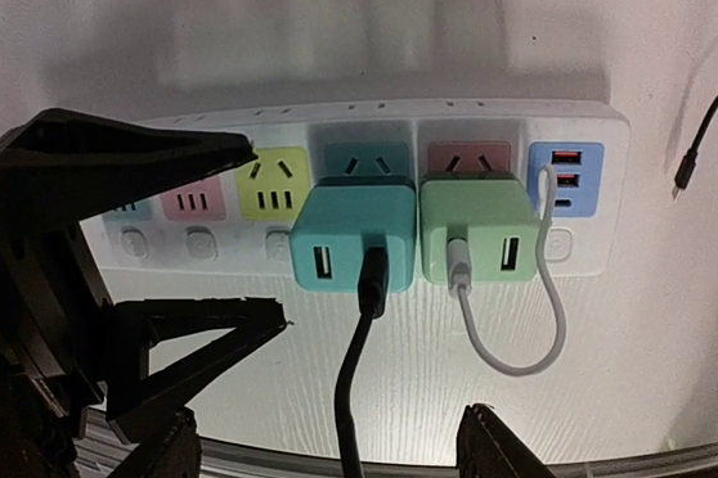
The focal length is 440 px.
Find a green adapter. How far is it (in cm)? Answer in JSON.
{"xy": [476, 230], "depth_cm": 13.5}
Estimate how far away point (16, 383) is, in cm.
11.5
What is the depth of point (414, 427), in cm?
28.9
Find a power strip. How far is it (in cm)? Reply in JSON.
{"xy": [351, 117], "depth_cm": 17.4}
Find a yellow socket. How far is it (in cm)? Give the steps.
Position in the image: (274, 184)
Opposite edges: (237, 185), (309, 185)
Size in the image = 309 - 237 = 72 px
Real size: about 3.3 cm
Depth = focal length * real size / size in the image = 440 * 3.3 / 72 = 20.2 cm
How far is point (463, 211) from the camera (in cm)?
14.4
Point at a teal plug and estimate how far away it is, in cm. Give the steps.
Position in the image: (351, 237)
Opposite edges: (290, 233), (416, 233)
Size in the image = 416 - 290 = 126 px
Real size: about 4.2 cm
Depth = focal length * real size / size in the image = 440 * 4.2 / 126 = 14.7 cm
